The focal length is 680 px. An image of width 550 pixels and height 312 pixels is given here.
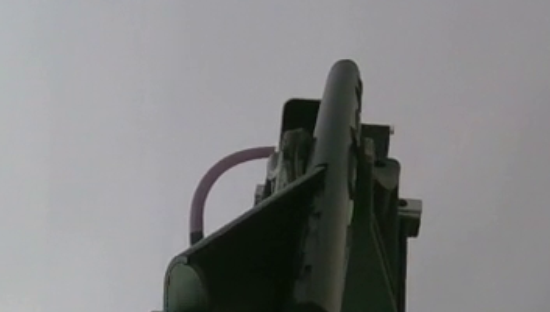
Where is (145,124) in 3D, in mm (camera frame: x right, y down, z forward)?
(-133, -32, 688)

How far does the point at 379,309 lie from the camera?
0.245 m

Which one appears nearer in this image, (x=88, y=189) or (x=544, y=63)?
(x=544, y=63)

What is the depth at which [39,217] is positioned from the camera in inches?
27.99

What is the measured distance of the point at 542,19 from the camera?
63.7cm

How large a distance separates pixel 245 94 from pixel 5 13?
26.5 cm

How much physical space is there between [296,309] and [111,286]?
22.69 inches

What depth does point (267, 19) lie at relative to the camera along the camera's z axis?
0.666m

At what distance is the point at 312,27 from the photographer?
0.662m

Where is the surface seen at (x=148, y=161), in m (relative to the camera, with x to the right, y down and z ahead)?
(-0.131, 0.006, 0.691)

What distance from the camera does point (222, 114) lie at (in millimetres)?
678

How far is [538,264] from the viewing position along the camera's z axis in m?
0.655

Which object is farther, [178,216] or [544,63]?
[178,216]

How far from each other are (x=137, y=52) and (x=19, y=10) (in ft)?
0.440

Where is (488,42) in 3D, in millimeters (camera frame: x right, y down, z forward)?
(191, -100, 644)

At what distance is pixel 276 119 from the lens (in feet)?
2.207

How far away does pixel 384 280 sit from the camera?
240 millimetres

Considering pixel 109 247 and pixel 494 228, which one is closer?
pixel 494 228

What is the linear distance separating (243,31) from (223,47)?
25 millimetres

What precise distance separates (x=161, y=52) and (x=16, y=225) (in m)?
0.248

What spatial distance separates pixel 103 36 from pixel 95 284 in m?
0.261
